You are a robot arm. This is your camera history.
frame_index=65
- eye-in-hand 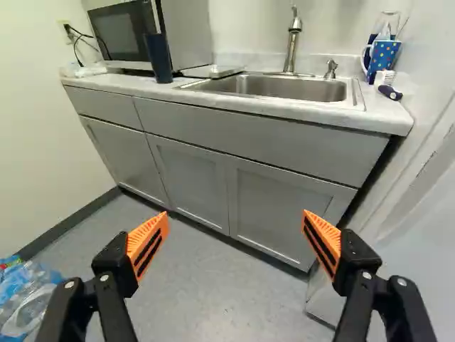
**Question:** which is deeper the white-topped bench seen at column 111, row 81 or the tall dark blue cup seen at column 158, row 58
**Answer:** white-topped bench

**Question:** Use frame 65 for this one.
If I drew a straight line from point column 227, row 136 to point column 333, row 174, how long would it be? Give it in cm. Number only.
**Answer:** 36.2

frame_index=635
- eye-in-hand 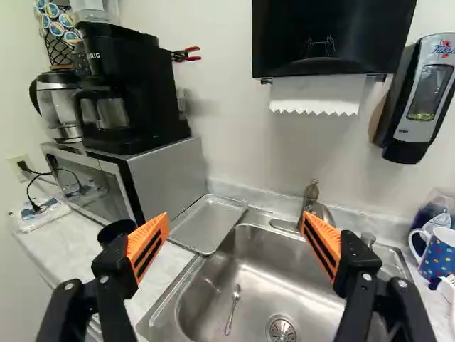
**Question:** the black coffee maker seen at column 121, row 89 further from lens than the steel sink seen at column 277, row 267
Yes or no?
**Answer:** no

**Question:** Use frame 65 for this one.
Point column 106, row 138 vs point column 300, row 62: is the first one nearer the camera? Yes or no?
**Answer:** no

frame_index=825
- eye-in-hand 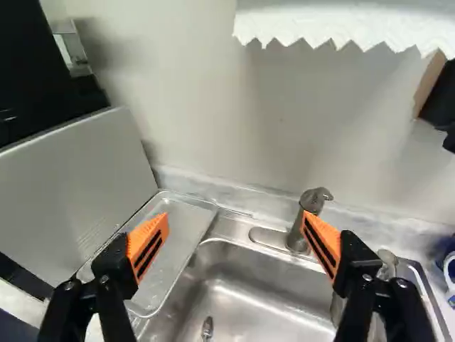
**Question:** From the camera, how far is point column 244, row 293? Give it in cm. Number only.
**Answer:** 54.0

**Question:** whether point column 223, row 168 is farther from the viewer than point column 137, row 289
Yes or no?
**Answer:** yes

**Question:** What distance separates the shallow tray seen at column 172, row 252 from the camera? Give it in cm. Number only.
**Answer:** 45.6

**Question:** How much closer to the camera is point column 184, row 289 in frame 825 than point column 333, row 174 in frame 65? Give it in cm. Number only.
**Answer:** 6.7

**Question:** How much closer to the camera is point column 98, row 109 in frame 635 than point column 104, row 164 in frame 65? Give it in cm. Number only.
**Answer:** 71.6

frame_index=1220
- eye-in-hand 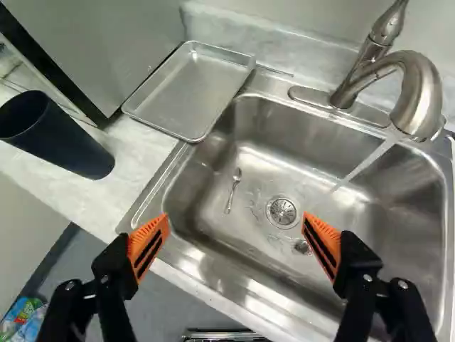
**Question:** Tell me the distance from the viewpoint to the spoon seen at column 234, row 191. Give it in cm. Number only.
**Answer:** 57.5

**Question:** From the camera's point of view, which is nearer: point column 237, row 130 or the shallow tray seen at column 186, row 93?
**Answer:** shallow tray seen at column 186, row 93

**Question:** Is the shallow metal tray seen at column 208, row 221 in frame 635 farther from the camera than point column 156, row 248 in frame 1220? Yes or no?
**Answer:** yes

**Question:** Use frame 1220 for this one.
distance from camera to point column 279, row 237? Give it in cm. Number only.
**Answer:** 52.4

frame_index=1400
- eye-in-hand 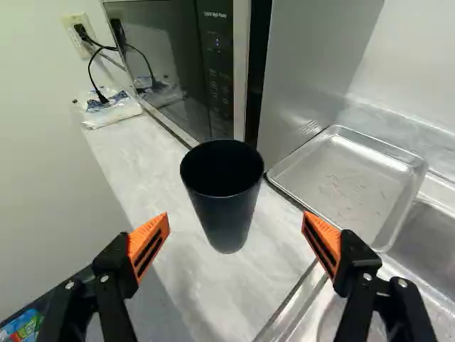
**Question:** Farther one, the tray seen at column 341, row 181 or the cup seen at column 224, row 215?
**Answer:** tray

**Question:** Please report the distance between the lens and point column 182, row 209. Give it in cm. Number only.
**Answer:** 33.7

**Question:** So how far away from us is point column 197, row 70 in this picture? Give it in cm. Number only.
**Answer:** 24.8

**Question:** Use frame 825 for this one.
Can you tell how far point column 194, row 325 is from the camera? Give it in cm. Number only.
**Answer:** 48.8

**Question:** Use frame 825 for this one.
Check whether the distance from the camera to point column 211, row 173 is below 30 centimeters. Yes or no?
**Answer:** no

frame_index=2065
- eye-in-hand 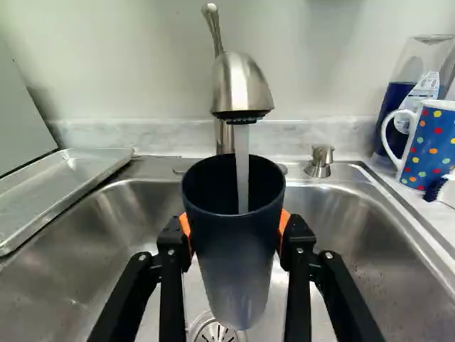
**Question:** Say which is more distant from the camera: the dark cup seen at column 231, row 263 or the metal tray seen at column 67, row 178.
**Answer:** metal tray

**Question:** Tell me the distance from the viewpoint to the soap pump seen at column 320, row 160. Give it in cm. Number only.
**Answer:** 34.7

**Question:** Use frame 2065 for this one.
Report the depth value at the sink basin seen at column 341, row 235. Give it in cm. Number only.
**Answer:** 33.5

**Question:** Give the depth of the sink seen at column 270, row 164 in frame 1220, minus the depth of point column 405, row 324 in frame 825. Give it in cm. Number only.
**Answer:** 51.8

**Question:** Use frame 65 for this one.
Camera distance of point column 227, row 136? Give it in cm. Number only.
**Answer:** 60.4

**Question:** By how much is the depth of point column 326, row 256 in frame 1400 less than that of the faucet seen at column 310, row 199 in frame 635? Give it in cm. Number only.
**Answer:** 44.8

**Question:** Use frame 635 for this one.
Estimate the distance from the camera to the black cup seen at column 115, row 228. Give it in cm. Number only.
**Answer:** 46.6

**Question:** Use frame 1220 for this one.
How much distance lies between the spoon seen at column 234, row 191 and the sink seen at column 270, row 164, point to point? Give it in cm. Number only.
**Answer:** 15.9

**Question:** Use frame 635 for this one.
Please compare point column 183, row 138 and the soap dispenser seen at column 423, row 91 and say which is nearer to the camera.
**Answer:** soap dispenser seen at column 423, row 91

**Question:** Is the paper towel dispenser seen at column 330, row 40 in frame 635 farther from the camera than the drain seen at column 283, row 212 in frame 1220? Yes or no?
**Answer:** no

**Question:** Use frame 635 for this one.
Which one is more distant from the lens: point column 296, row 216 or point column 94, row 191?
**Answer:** point column 296, row 216

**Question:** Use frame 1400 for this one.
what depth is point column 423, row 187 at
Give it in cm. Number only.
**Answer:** 36.6

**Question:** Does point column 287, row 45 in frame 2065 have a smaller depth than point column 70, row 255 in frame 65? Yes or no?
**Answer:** yes

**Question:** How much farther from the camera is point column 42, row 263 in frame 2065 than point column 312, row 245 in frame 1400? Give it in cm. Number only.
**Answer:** 9.0

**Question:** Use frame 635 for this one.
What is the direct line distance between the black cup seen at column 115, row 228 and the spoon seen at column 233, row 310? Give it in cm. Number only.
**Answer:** 48.7

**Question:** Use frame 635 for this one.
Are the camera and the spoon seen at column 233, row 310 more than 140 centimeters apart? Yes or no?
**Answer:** no

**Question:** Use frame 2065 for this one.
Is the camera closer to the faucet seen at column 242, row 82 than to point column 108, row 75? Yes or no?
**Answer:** yes

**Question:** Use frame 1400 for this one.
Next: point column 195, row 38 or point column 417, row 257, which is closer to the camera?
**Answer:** point column 195, row 38

